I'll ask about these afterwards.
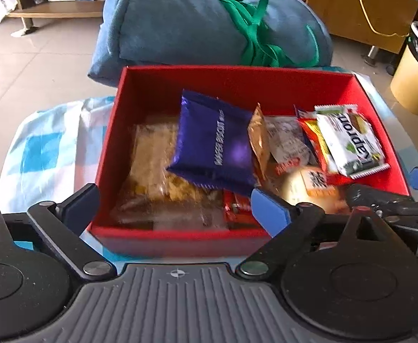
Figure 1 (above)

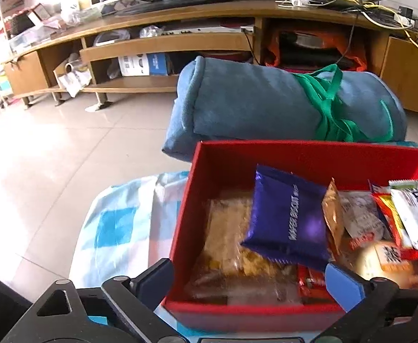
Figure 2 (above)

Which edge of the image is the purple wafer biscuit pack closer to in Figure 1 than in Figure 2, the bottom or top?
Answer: top
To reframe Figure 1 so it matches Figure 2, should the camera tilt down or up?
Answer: up
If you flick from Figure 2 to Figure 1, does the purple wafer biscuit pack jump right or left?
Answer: left
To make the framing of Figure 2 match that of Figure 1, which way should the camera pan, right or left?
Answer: right
